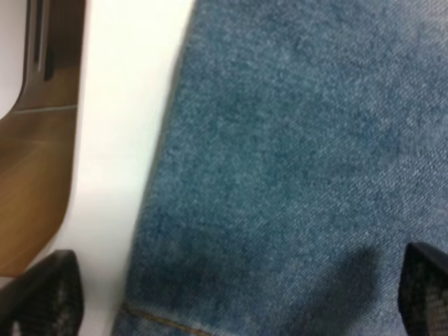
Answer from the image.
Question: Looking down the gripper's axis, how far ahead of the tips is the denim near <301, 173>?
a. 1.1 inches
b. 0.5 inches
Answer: b. 0.5 inches

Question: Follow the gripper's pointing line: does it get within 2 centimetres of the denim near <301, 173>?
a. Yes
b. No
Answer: b. No

